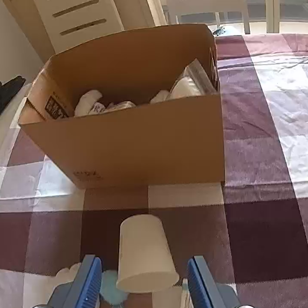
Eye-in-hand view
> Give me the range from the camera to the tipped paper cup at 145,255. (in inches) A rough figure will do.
11 inches.
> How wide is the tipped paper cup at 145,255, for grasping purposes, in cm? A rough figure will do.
Approximately 6 centimetres.
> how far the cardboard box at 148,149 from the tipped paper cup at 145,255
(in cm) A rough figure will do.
Approximately 12 centimetres.
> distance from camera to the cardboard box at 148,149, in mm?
The depth is 297 millimetres.
